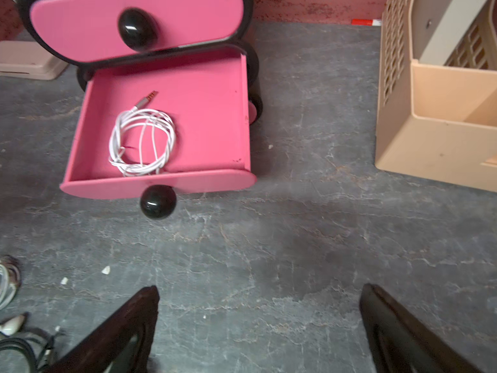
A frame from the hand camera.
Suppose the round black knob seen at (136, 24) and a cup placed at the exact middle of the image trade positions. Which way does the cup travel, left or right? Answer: left
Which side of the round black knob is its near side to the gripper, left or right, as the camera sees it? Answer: right
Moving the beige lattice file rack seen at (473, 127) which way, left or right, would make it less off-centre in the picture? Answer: left
